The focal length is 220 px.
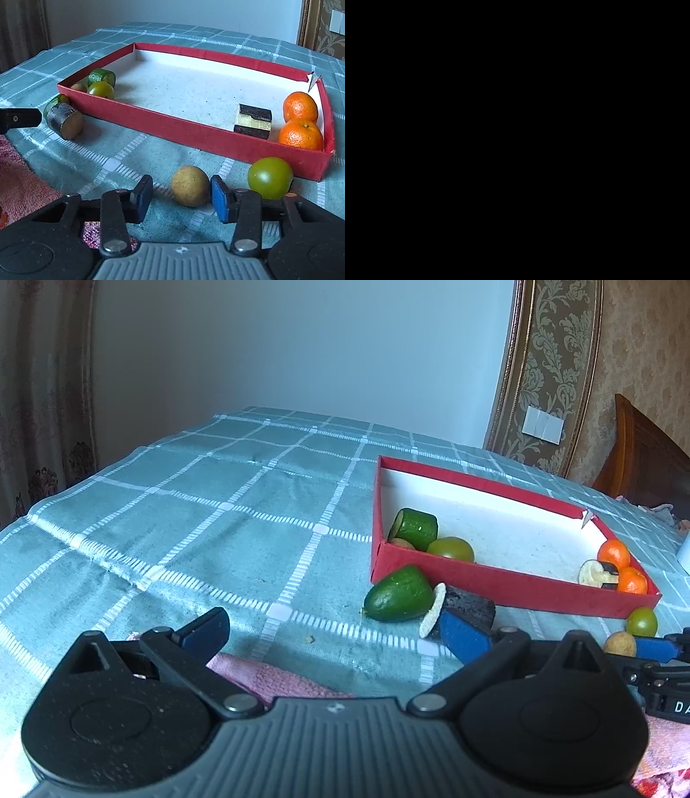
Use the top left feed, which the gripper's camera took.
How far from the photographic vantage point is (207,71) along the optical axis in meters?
0.338

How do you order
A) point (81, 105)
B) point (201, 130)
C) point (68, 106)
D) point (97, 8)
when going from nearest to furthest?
point (201, 130)
point (68, 106)
point (81, 105)
point (97, 8)

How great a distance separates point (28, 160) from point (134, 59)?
0.264 m

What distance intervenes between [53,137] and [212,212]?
186 mm

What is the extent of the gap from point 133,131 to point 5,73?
44.7cm

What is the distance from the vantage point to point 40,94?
12.14 inches

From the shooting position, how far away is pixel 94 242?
11.6 centimetres

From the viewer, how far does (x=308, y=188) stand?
16.5 cm

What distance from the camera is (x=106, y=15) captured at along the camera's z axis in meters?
0.886

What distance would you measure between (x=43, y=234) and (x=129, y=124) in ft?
0.577

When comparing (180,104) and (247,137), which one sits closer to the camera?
(247,137)

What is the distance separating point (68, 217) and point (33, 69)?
1.538ft

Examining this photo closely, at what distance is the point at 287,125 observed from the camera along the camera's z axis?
0.608 feet

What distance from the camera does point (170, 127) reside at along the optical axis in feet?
0.661

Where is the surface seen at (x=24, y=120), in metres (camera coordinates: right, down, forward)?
(-0.140, -0.017, 0.175)

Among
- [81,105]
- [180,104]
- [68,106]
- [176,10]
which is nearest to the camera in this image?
[68,106]

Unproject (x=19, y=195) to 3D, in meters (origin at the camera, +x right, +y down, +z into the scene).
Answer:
(-0.125, 0.046, 0.145)

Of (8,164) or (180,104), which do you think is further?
(180,104)

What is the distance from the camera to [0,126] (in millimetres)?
153

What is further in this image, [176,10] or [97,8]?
[97,8]

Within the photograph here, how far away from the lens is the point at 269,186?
5.73 inches

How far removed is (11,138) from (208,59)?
0.310 meters

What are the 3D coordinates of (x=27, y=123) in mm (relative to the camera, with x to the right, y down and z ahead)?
(-139, -13, 180)
